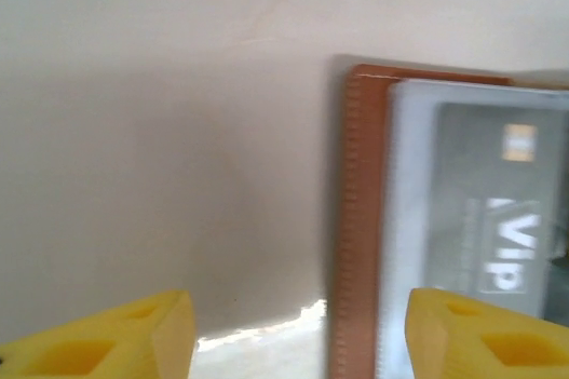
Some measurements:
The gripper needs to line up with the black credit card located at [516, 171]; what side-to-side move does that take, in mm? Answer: right: 70 mm
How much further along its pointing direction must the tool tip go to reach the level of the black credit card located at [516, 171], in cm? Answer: 5.1 cm
